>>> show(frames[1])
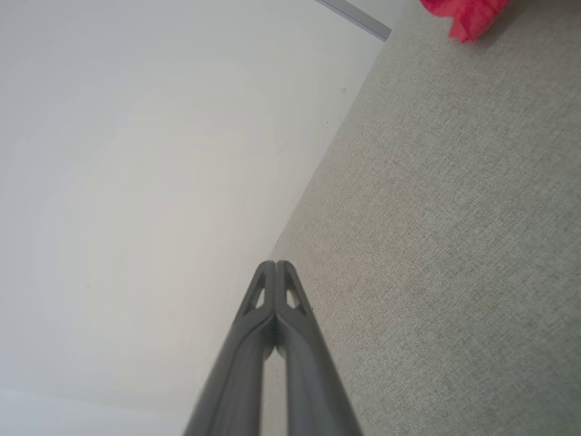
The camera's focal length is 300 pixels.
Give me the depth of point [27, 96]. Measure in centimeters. Approximately 43.6 cm
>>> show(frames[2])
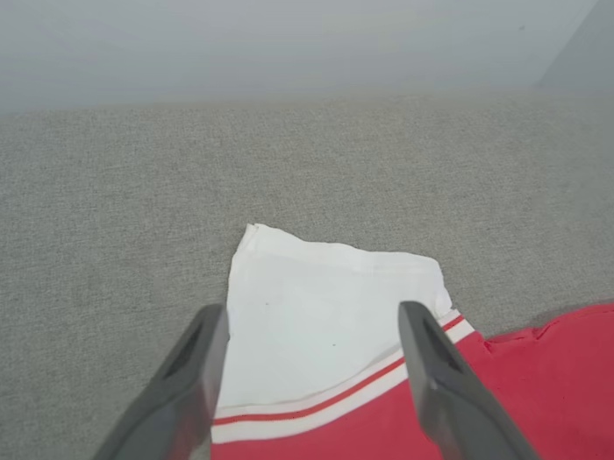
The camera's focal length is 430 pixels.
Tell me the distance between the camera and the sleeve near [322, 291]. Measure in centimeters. Approximately 27.9 cm
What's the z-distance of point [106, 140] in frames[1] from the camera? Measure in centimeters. Approximately 52.4 cm
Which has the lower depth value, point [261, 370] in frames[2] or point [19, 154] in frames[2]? Point [261, 370] in frames[2]
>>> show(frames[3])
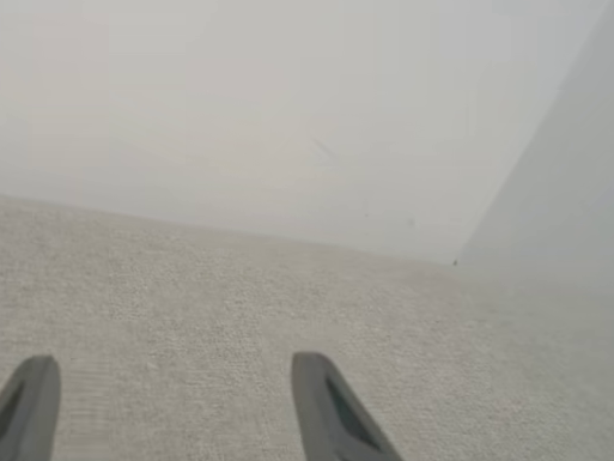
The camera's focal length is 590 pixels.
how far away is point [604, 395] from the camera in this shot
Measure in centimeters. Approximately 36.3 cm
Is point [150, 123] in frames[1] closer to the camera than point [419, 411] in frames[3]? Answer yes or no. No
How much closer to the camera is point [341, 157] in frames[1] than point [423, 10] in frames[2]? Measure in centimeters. 14.7 cm
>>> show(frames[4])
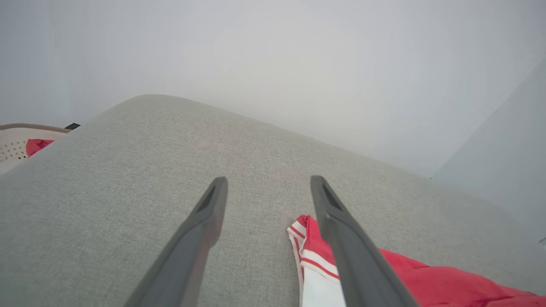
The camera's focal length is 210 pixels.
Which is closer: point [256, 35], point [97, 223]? Point [97, 223]
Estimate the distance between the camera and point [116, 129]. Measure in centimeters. Approximately 34.4 cm
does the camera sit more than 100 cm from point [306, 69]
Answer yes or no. No
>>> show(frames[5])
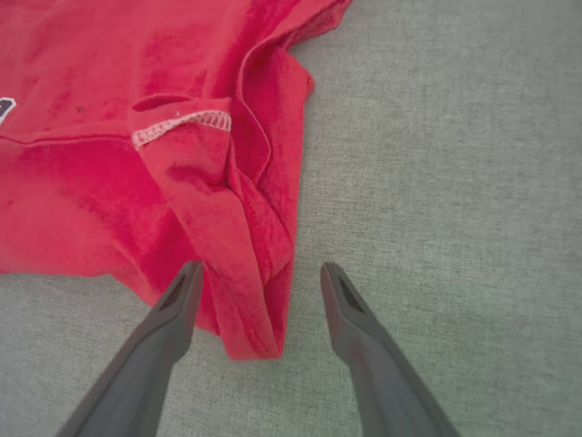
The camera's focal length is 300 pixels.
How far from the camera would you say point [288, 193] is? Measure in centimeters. Approximately 13.8 cm
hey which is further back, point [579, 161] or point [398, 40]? Point [398, 40]
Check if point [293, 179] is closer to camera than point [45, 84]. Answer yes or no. Yes
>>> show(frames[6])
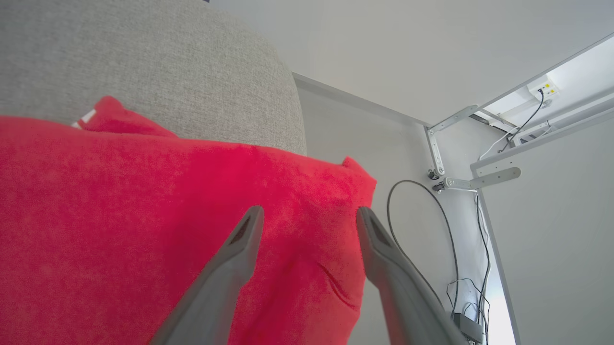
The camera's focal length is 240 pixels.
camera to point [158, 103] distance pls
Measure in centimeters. Approximately 19.3 cm
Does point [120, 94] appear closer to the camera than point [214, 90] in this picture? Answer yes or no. Yes
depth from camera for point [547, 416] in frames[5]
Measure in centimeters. Approximately 11.7 cm
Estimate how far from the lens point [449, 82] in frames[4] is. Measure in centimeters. Approximately 58.9 cm
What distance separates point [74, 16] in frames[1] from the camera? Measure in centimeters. Approximately 41.3 cm
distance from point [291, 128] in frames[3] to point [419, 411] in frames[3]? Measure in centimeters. Approximately 40.3 cm
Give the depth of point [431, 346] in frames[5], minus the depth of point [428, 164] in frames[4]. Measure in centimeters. -62.4 cm
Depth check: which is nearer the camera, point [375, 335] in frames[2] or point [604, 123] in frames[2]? Point [375, 335] in frames[2]
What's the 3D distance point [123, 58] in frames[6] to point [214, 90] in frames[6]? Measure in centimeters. Approximately 7.5 cm
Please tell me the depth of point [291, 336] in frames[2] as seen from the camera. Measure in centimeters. Approximately 26.1 cm
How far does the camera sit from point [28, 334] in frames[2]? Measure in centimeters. Approximately 25.2 cm
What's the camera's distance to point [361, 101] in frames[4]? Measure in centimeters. Approximately 64.8 cm
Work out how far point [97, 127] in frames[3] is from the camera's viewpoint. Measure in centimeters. Approximately 54.1 cm
